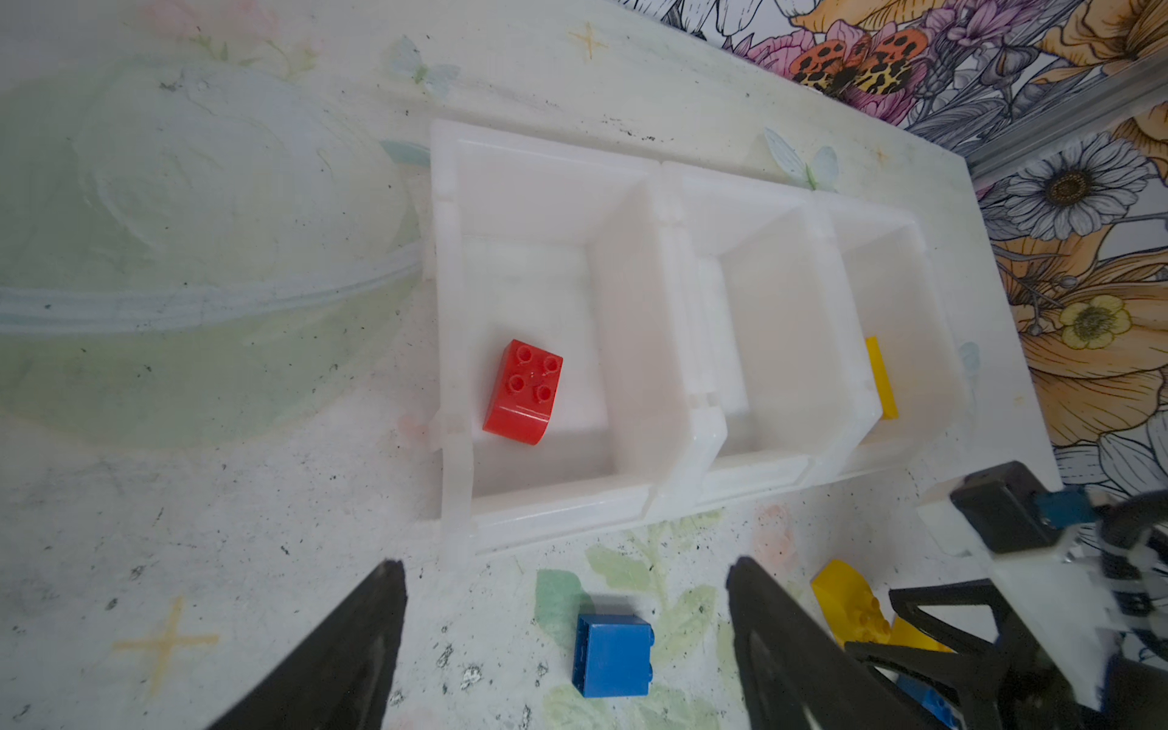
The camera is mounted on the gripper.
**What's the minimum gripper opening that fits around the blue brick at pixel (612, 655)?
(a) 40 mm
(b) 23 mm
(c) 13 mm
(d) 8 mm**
(a) 40 mm

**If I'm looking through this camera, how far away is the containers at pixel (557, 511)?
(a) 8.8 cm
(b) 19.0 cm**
(b) 19.0 cm

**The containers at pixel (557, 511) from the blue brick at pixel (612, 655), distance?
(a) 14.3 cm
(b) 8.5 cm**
(b) 8.5 cm

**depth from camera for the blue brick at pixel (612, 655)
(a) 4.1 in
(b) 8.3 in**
(b) 8.3 in

